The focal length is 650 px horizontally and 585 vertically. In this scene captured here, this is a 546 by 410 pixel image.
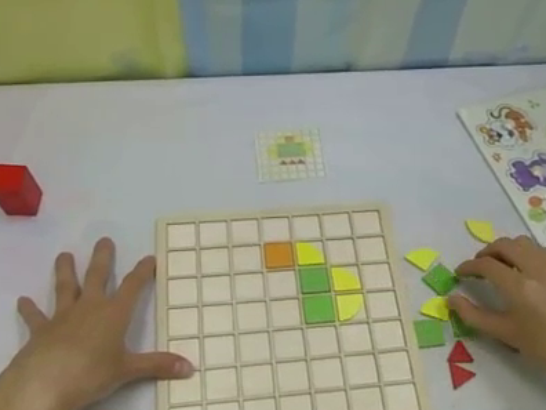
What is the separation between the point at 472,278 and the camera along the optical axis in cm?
57.2

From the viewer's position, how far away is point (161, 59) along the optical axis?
695mm

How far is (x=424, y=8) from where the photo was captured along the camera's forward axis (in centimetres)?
66.3

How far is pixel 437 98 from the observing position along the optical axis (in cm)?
71.4

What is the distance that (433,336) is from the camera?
0.577 m

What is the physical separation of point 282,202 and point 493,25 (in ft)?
1.053

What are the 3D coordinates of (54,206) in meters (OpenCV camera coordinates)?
(-0.206, 0.000, 0.624)

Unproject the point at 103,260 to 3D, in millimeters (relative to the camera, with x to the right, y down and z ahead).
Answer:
(-145, 52, 569)

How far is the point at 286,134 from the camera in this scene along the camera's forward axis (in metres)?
0.674

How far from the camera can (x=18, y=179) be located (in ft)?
1.926

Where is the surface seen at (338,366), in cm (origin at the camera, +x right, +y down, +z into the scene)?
(5.6, 15.1, 56.0)

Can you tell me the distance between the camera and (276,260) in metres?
0.602

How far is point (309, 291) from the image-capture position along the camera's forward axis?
59.2cm

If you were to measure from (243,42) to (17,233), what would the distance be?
30.5 cm

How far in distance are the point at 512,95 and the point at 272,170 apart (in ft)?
0.974
